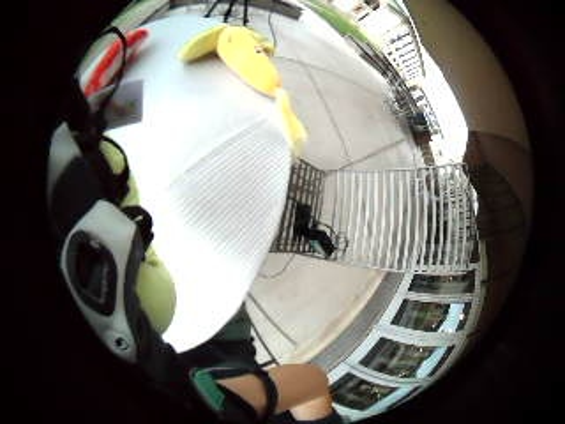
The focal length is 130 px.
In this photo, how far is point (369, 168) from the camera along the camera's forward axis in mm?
1394
